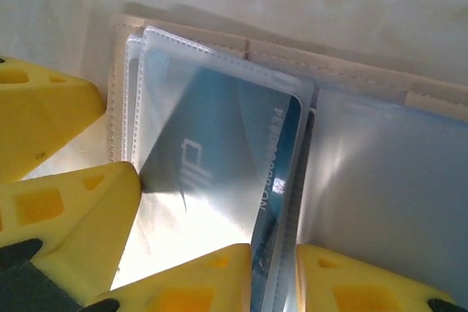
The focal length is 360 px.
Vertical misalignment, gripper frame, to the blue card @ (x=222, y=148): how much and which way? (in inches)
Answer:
up 0.9
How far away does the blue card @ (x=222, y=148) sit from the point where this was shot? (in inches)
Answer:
4.0
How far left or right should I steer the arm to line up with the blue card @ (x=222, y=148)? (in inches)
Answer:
left 0.6
